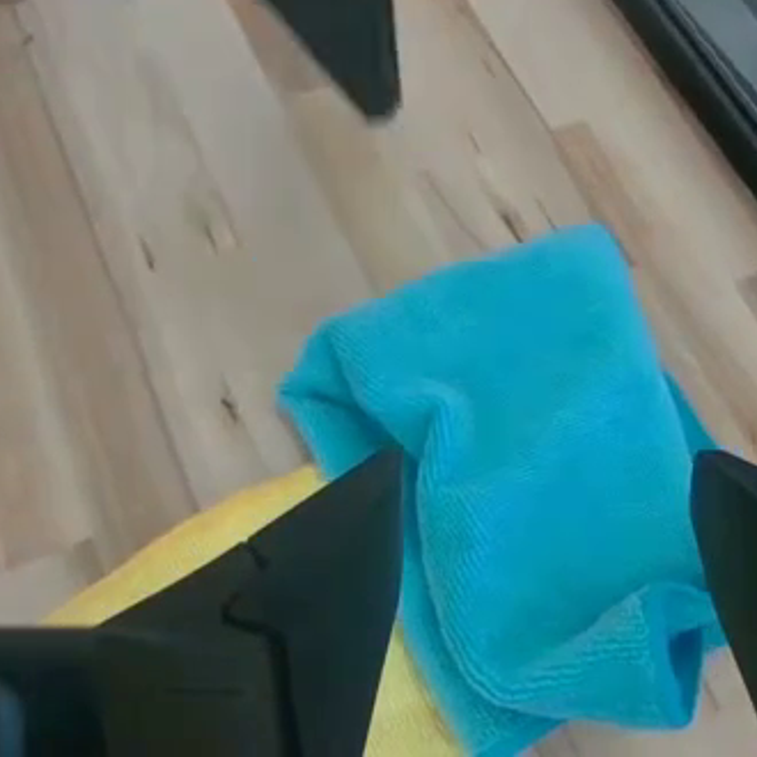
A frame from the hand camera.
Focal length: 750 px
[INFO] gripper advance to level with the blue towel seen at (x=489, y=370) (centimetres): 17.1
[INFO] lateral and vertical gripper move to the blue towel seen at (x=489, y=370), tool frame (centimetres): left 0.8, then down 5.4
